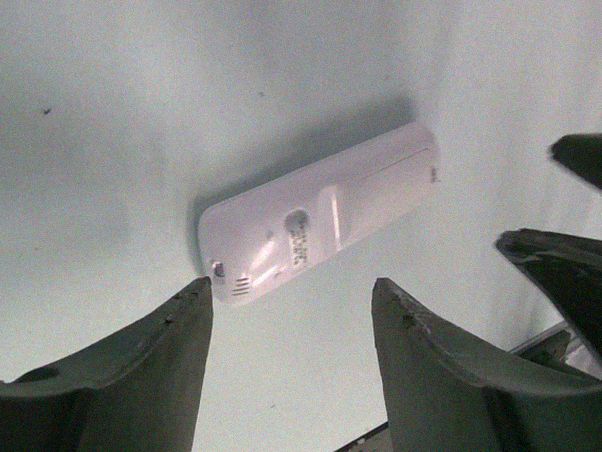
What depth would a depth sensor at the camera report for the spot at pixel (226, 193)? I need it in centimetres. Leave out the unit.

18.6

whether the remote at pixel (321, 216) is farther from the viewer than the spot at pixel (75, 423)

Yes

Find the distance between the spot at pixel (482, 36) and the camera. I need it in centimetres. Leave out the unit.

27.6

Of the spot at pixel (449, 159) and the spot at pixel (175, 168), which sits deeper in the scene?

spot at pixel (449, 159)

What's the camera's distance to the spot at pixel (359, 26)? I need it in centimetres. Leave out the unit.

20.8

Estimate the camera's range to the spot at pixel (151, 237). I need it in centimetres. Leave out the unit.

16.9

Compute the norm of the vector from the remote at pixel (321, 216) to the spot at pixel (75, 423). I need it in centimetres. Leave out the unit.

14.7

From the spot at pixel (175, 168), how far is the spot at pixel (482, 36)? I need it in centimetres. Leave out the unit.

21.2

